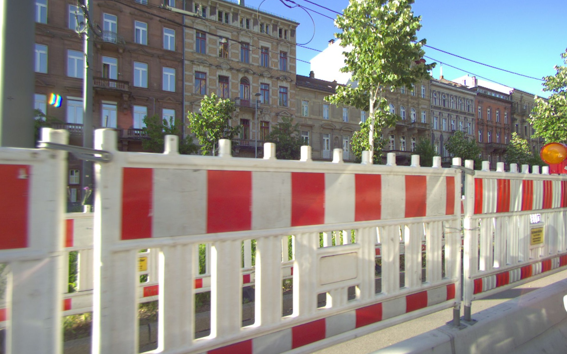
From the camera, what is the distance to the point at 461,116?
165 feet

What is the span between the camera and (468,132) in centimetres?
5079

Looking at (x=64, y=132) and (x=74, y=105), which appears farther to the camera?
(x=74, y=105)

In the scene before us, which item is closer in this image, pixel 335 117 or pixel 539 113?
pixel 539 113

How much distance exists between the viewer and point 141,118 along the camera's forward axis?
848 inches

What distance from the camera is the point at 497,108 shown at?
55.9 m

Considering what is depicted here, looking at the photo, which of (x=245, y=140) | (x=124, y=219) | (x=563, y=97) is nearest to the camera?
(x=124, y=219)

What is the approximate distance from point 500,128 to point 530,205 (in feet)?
218

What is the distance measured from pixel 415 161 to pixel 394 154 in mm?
3372

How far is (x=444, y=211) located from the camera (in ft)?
6.58

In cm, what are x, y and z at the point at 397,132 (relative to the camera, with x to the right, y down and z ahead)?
(1584, -603, 4196)

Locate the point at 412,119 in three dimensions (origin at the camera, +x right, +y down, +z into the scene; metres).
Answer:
(19.14, -8.21, 44.60)

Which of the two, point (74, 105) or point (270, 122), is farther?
point (270, 122)

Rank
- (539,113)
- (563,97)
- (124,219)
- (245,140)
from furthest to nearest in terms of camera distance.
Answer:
(245,140), (539,113), (563,97), (124,219)

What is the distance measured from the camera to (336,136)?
3700cm

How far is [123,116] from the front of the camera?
2565 centimetres

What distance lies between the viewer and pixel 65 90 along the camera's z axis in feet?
77.8

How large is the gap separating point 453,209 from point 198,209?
362 inches

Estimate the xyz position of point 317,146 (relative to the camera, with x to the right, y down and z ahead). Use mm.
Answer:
(3960, -3411, 35387)

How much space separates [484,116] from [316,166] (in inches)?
1493

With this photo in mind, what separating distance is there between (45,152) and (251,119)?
30.9 metres

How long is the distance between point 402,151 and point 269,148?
2024cm

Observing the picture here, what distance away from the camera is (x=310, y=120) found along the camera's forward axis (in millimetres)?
34987
